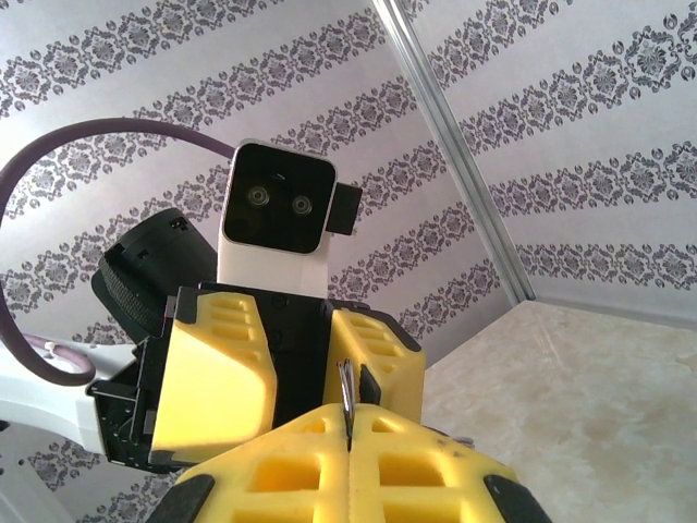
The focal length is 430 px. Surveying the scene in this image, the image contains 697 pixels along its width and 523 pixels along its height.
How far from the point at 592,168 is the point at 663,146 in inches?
4.22

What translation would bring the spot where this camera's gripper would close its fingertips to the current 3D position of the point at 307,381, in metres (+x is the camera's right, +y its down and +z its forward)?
(-0.018, 0.013, 0.087)

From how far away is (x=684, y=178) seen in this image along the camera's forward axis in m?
0.503

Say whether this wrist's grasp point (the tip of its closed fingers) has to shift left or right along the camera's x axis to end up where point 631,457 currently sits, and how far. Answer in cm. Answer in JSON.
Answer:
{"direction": "right", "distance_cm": 28.8}

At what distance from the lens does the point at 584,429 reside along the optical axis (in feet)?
1.621

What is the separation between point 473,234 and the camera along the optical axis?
882 millimetres

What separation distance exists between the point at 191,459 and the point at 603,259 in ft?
2.388

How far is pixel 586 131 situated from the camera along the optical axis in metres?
0.587

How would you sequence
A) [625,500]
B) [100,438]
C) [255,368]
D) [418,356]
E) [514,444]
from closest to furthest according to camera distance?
[255,368] → [418,356] → [100,438] → [625,500] → [514,444]

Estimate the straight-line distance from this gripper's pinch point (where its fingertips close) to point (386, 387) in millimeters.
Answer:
20

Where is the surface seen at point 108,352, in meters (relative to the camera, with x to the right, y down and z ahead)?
(-0.176, 0.063, 0.311)

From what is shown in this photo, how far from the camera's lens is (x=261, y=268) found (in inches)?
7.52

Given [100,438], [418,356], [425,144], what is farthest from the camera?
[425,144]

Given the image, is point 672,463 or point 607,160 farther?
point 607,160

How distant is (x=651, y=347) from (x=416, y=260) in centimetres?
41.1

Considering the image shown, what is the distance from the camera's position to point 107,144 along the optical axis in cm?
68.6

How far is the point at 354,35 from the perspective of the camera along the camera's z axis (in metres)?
0.788

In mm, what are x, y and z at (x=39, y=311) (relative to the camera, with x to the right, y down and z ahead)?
(-491, 71, 674)

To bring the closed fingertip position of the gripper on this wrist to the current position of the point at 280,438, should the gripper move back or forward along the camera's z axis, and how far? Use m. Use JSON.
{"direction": "back", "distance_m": 0.018}

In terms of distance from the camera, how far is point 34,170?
2.164ft

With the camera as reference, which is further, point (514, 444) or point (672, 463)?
point (514, 444)

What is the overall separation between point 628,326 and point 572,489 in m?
0.299

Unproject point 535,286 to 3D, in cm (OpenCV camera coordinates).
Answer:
(38.3, 4.1, 87.6)

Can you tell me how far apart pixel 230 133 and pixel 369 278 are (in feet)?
1.189

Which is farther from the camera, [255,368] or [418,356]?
[418,356]

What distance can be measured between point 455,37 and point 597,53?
259 millimetres

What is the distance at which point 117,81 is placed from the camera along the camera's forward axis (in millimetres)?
683
